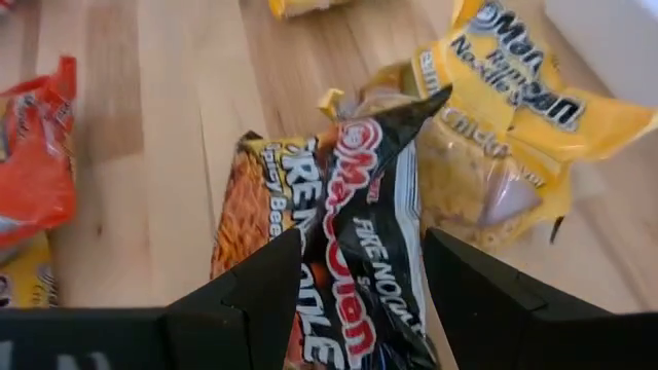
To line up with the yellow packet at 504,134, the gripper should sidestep right.
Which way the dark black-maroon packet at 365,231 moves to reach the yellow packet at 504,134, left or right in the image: right.
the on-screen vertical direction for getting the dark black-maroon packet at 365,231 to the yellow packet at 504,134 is up
